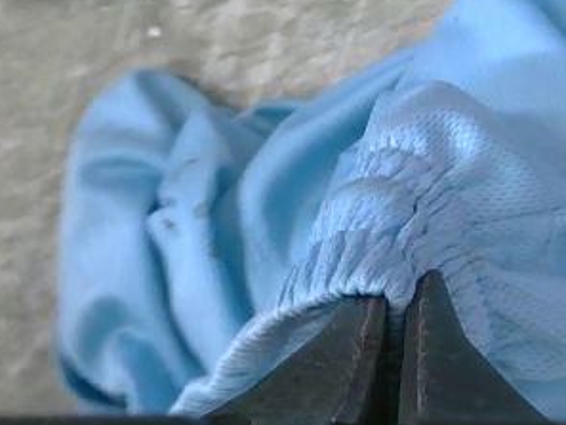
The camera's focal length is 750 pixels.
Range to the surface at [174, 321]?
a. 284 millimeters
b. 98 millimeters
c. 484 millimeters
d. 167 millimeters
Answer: a. 284 millimeters
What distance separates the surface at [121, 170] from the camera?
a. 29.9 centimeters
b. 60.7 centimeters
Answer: a. 29.9 centimeters
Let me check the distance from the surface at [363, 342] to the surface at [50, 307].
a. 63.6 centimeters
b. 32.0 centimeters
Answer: b. 32.0 centimeters
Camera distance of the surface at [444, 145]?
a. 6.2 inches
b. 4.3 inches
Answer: a. 6.2 inches
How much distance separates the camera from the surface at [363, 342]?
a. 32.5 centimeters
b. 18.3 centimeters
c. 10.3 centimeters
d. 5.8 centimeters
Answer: c. 10.3 centimeters
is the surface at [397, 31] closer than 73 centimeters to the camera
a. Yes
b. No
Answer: a. Yes
